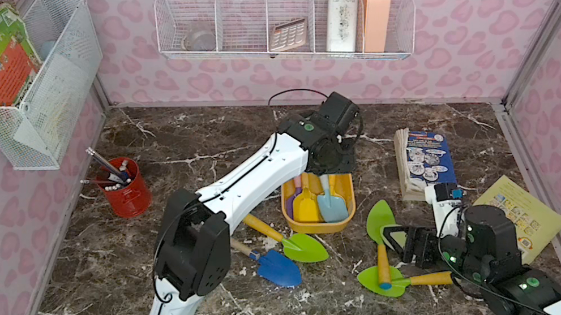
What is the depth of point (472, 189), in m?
1.046
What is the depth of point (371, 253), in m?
0.940
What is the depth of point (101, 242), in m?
0.963
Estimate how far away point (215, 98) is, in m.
1.273
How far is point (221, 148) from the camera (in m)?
1.141
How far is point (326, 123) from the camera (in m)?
0.719
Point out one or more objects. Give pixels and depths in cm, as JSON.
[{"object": "purple shovel pink handle", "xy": [290, 202], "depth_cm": 100.6}, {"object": "green pointed trowel yellow handle", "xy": [298, 246], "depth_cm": 94.6}, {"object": "narrow green trowel yellow handle", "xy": [381, 215], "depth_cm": 98.7}, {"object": "red pen cup", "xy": [119, 178], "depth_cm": 97.0}, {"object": "blue shovel wooden handle", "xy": [275, 266], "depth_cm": 91.8}, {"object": "thick blue cover book", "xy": [424, 159], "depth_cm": 107.2}]
